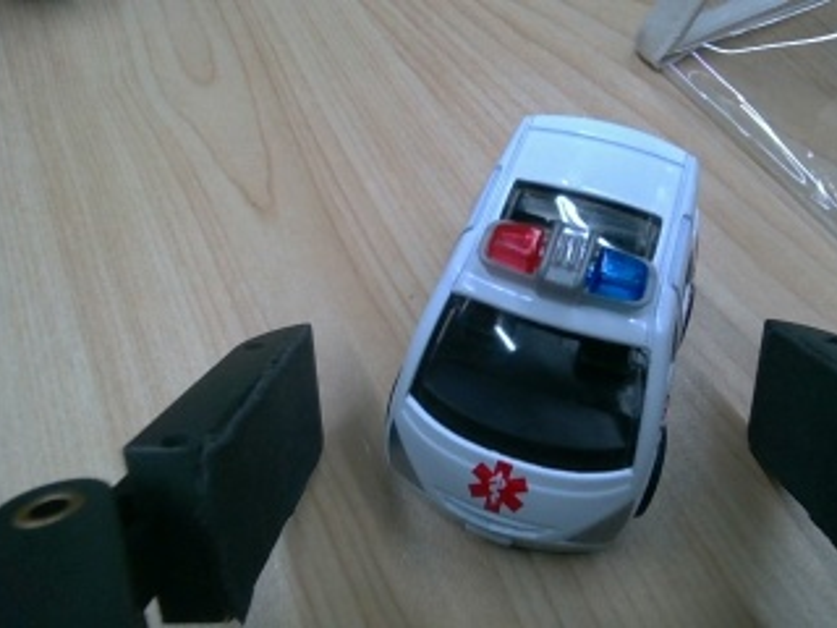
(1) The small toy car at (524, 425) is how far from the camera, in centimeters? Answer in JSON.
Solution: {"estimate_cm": 8.1}
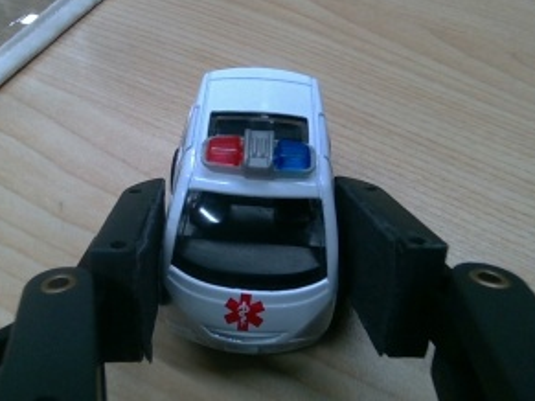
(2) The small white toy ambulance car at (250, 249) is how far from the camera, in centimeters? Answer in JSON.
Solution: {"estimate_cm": 7.8}
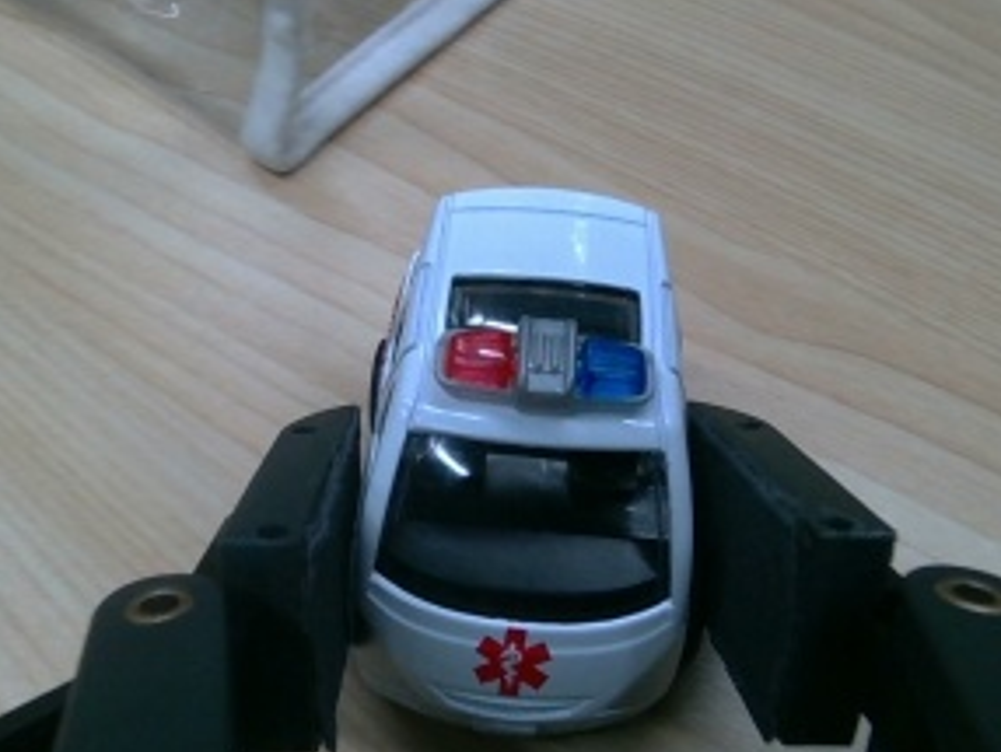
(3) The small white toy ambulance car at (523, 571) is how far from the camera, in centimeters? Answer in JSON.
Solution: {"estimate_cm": 7.6}
